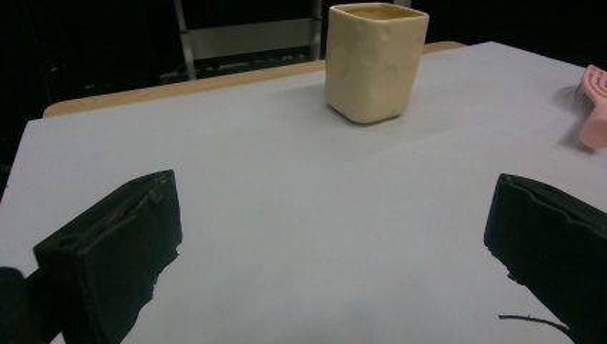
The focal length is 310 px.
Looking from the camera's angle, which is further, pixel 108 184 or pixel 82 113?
pixel 82 113

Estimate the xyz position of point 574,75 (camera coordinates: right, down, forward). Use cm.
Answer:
(43.8, -15.7, 49.8)

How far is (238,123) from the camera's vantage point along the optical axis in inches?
13.78

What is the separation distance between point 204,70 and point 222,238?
5.823 ft

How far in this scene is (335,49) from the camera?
331mm

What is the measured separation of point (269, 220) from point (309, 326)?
0.085 m

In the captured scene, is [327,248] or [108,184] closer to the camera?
[327,248]

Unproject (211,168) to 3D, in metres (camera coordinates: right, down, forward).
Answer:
(-0.084, -0.004, 0.284)

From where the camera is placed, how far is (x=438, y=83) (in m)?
0.458

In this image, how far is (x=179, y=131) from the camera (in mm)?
336

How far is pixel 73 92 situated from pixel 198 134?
5.515 ft

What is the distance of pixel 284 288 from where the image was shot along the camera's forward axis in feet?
0.628

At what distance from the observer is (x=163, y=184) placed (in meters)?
0.079

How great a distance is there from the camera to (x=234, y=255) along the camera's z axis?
209mm

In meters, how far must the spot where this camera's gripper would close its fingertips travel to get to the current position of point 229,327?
0.110

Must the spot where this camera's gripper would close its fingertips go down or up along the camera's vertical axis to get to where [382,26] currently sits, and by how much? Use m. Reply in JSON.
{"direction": "up", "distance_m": 0.141}

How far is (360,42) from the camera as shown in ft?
0.980

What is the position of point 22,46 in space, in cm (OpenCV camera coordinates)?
(-98.7, -44.2, 108.5)

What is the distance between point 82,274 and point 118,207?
17mm

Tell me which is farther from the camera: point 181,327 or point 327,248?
point 327,248

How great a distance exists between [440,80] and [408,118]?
0.148 m

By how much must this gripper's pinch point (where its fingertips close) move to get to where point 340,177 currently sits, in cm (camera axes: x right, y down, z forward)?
(2.3, -0.3, 16.5)

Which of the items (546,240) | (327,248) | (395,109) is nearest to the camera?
(546,240)

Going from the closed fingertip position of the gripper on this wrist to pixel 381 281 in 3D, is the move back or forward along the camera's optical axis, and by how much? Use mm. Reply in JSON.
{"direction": "forward", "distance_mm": 83}

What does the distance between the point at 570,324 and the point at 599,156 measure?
351 mm

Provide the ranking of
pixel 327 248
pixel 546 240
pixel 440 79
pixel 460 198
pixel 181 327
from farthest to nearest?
pixel 440 79
pixel 460 198
pixel 327 248
pixel 181 327
pixel 546 240

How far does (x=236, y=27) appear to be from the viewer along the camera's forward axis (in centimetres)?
166.0
